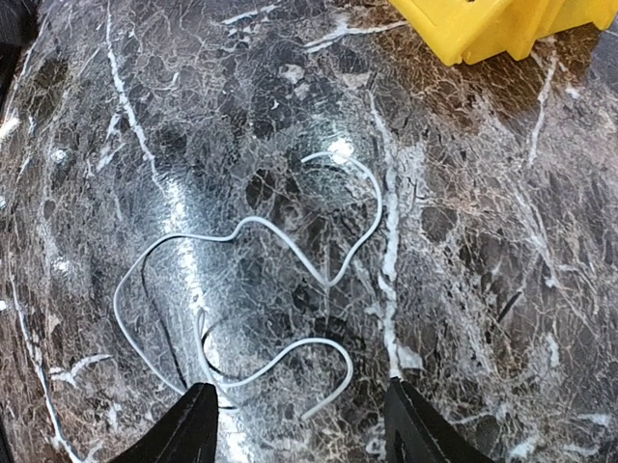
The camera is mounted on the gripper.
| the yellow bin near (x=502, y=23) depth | 107 mm |
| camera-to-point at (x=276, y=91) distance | 169 mm |
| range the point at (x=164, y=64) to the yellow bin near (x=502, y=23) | 208 mm |
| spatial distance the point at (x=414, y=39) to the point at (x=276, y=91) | 84 mm |
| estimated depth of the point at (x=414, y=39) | 157 mm |
